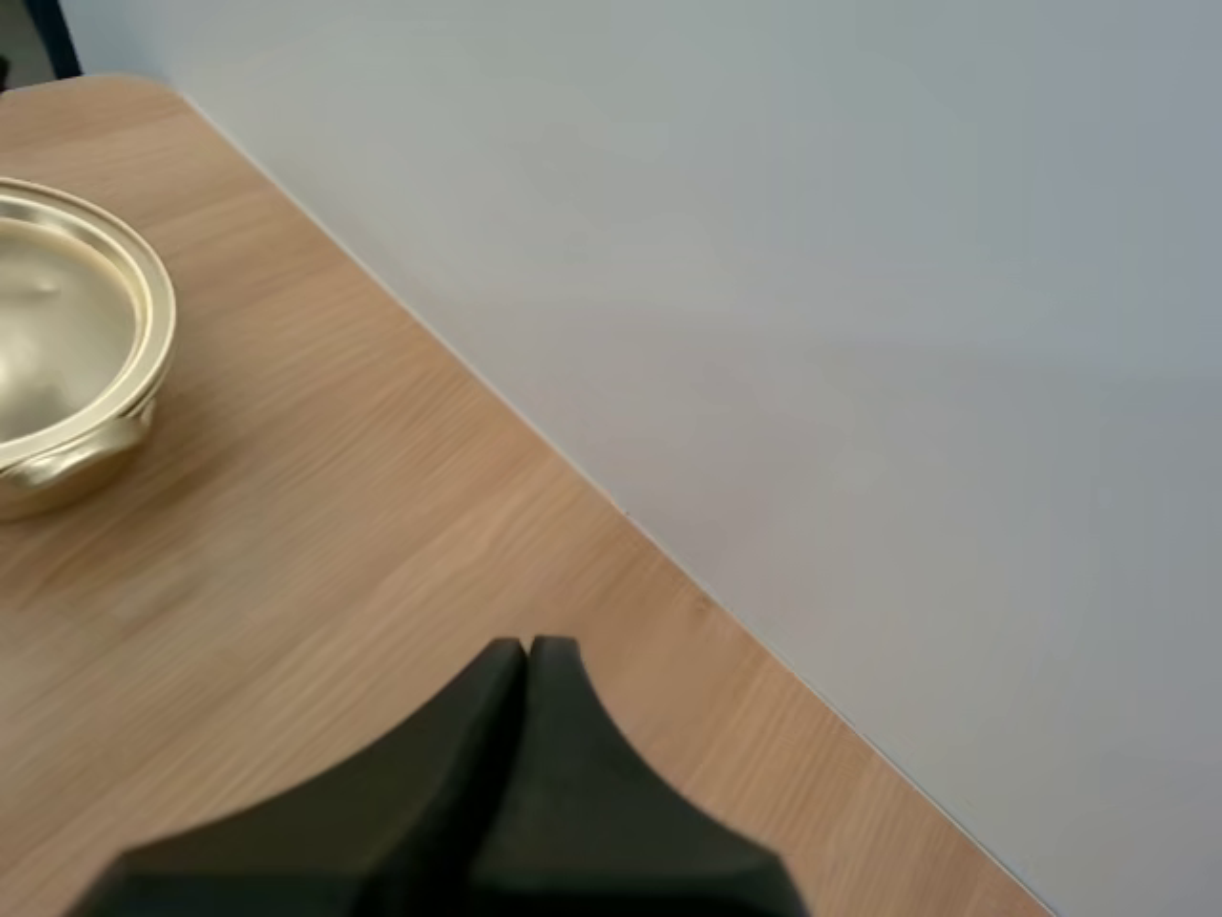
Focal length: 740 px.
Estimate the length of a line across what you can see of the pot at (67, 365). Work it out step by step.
Real size ≈ 14.5 cm
Edge pixels: (88, 203), (88, 491)
Size in the image = 491 − 203 = 288 px
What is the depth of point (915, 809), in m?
0.424
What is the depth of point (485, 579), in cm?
41.3
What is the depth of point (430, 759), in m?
0.074
